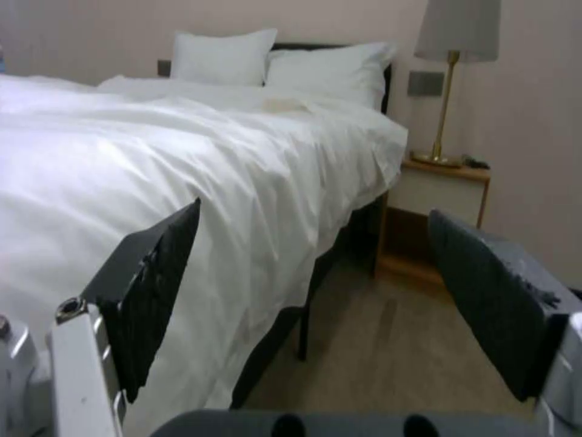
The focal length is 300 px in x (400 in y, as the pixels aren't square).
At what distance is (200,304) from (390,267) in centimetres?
126.5

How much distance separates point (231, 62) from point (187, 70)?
33.7cm

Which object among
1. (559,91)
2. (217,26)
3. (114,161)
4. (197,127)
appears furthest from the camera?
(217,26)

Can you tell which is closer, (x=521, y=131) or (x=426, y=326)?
(x=426, y=326)

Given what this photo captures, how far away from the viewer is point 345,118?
1009 millimetres

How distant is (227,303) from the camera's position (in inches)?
12.69

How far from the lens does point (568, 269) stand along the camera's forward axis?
1.399 metres

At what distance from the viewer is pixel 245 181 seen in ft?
1.164

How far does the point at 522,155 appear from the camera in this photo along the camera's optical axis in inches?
56.14

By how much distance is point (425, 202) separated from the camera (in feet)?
4.193

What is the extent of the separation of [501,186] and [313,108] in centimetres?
108.1

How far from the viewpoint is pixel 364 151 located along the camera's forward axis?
973 mm

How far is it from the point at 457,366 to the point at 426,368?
11.5cm

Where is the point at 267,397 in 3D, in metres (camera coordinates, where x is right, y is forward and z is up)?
(-0.062, 0.805, -0.375)

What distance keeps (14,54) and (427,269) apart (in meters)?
3.834

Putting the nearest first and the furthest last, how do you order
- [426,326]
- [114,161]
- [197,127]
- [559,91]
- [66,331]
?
[66,331]
[114,161]
[197,127]
[426,326]
[559,91]

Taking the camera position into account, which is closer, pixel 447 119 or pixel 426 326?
pixel 426 326

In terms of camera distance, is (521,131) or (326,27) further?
(326,27)

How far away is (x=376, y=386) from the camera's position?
875 mm

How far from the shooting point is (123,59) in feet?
7.805

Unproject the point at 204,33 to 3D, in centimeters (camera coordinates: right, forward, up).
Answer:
(-59.2, 203.7, 93.8)

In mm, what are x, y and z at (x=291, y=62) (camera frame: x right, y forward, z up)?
(9, 1671, 645)

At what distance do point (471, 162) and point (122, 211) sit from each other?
1.579 m
